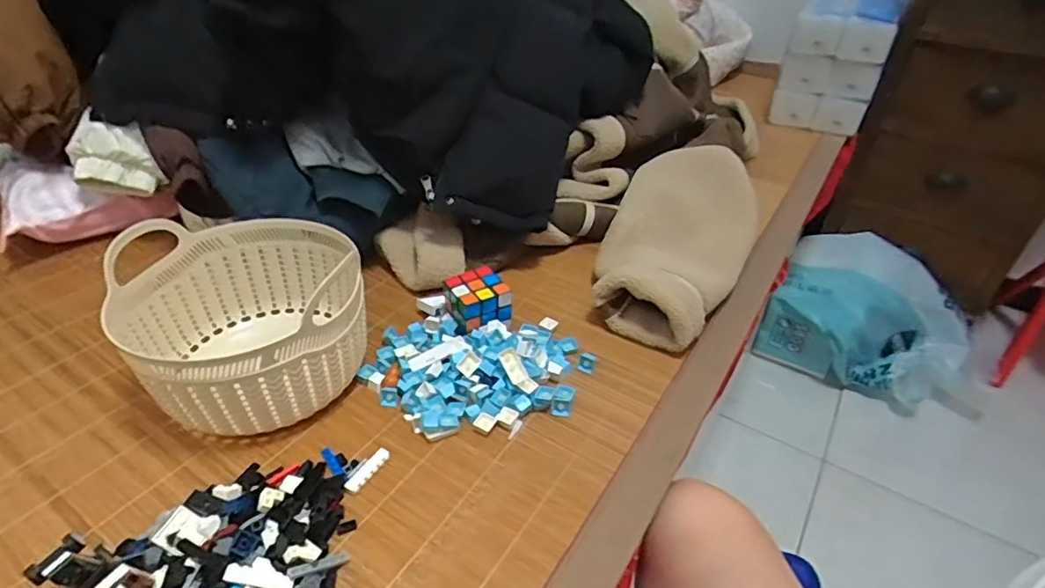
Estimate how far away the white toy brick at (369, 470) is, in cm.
51.0
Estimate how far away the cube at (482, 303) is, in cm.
65.9
